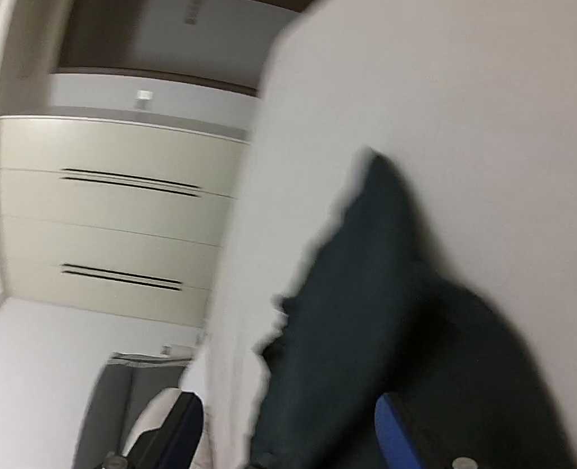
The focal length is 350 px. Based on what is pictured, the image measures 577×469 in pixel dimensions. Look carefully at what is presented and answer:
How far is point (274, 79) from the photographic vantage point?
39.84 inches

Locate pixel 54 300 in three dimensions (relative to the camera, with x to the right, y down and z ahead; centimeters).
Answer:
(-205.8, 47.7, 251.1)

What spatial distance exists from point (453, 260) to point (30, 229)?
2992mm

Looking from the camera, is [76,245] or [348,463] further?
[76,245]

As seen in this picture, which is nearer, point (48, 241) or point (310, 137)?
point (310, 137)

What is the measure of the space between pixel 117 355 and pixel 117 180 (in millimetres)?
1245

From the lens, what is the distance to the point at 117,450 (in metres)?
1.463

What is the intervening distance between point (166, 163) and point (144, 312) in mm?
1288

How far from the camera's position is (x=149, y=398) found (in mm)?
1841

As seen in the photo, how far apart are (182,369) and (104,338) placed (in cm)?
85.7

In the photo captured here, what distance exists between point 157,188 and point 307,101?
6.577 feet

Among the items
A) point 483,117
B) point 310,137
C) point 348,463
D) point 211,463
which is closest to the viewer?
point 483,117

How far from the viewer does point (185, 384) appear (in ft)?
5.317

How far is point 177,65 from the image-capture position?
10.448ft

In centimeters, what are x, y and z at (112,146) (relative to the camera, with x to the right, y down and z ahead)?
(-119.7, -66.3, 214.6)

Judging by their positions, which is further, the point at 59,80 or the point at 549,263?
the point at 59,80

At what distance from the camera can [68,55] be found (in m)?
2.498

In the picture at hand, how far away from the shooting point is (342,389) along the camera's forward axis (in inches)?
8.90

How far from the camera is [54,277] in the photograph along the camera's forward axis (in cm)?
243.9

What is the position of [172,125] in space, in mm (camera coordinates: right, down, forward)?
(-775, -774, 2218)

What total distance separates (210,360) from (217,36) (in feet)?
10.463

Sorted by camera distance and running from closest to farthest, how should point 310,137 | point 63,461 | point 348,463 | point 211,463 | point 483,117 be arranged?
1. point 483,117
2. point 348,463
3. point 310,137
4. point 211,463
5. point 63,461

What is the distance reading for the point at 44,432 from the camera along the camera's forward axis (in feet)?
5.008
